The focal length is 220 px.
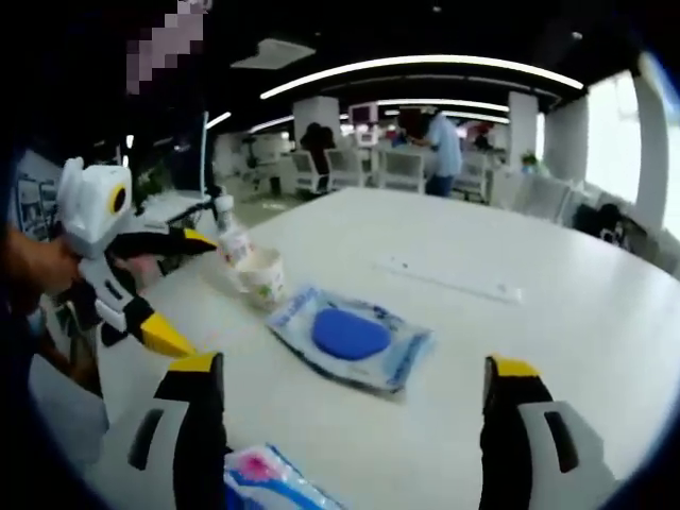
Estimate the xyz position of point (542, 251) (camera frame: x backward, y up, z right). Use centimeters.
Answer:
(-44.7, 2.1, 52.4)

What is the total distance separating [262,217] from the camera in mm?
3053

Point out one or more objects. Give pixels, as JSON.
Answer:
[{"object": "blue-and-pink packet", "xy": [271, 478]}]

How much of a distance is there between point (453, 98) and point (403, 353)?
599.1 centimetres

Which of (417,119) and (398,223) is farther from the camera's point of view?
(417,119)

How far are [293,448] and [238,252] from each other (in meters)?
0.305

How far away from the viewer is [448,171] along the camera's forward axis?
2.148 m

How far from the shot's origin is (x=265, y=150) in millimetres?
4761

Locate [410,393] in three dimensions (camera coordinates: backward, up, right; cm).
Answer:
(-21.1, -14.9, 6.7)

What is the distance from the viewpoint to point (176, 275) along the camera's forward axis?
453 millimetres

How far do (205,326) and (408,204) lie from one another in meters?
0.742

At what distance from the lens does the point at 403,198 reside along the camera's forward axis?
0.881 m

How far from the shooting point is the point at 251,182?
173.89 inches

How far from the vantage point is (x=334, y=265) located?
1.504ft

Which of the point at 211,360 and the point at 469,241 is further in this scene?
the point at 469,241

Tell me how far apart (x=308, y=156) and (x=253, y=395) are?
110.22 inches

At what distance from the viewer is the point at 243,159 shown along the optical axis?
470.8cm

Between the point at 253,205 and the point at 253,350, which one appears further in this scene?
the point at 253,205
